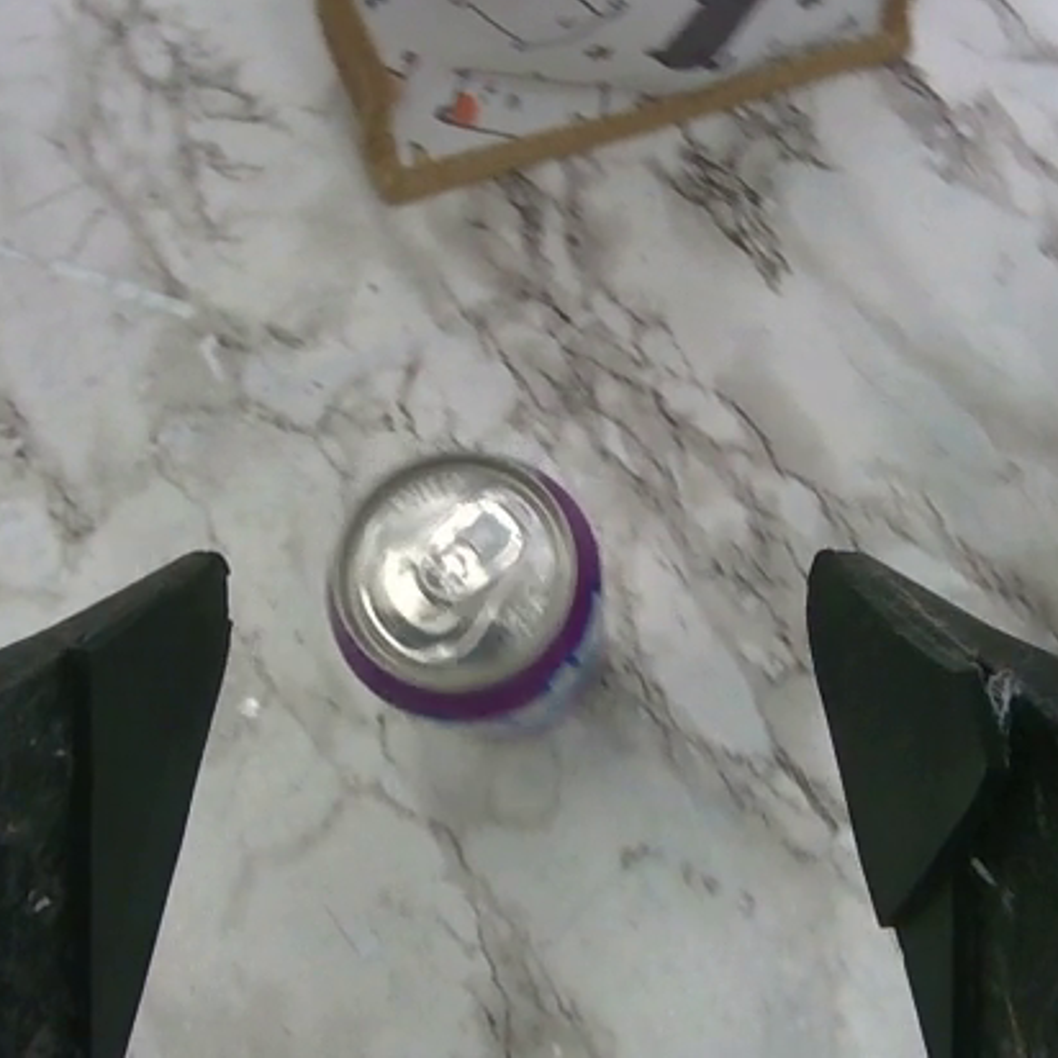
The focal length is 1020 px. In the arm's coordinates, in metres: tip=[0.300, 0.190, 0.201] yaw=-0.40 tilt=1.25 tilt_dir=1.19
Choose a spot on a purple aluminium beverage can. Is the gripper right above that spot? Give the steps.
Purple aluminium beverage can: at (466, 568)
Spot straight below the gripper: (543, 657)
Error right in the image ≈ -0.018 m
Error up in the image ≈ 0.020 m
Image right, in the arm's axes = (cos(yaw), sin(yaw)) = (cos(-0.40), sin(-0.40)) = (0.921, -0.389)
Image up, in the arm's axes = (-sin(yaw), cos(yaw)) = (0.389, 0.921)
Move = error right × image right + error up × image up = -0.018 × (0.921, -0.389) + 0.020 × (0.389, 0.921) = (-0.009, 0.025) m
New position = tip + move = (0.300, 0.190) + (-0.009, 0.025) = (0.291, 0.215) m
Length of the move = √((-0.009)² + 0.025²) = 0.027 m
Lined up (within 0.02 m)? 0.027 ≥ 0.02, so no
